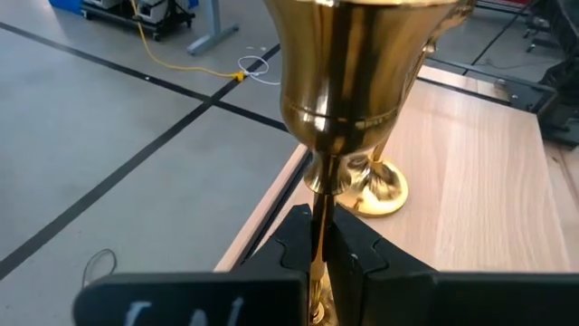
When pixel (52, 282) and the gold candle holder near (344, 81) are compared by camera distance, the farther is pixel (52, 282).
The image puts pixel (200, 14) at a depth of 116.5 in.
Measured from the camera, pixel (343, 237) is 3.0 in away.
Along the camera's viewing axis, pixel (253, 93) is 82.5 in out.
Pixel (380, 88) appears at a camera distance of 2.6 in.
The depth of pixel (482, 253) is 7.9 in.
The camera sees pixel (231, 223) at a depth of 52.8 in.
